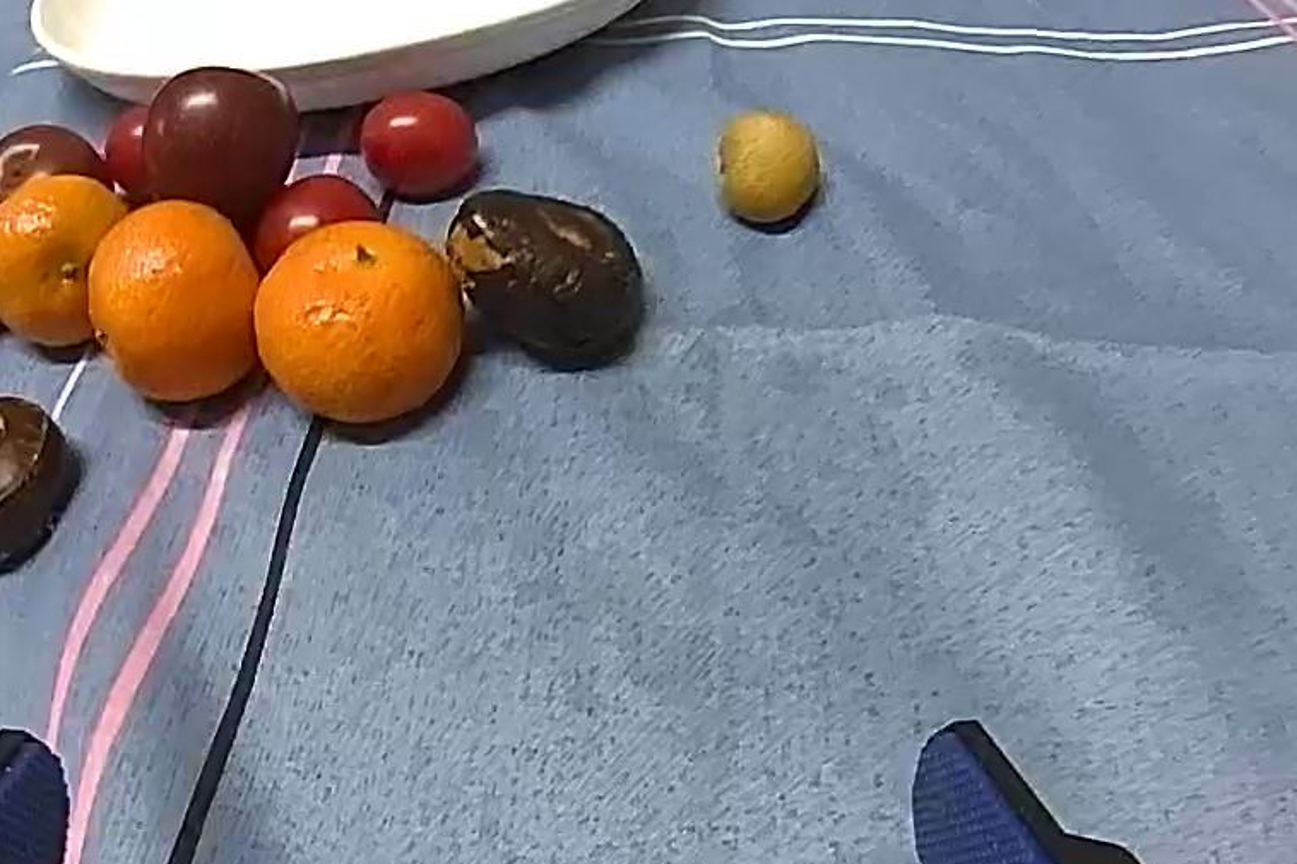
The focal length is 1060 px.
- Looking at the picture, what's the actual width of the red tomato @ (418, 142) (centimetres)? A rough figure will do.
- Somewhere near 3 centimetres.
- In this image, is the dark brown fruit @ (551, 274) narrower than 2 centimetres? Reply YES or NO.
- NO.
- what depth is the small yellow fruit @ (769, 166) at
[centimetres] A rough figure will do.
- 24 centimetres from the camera.
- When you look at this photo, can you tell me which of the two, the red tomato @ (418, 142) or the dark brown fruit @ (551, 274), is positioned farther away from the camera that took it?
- My answer is the red tomato.
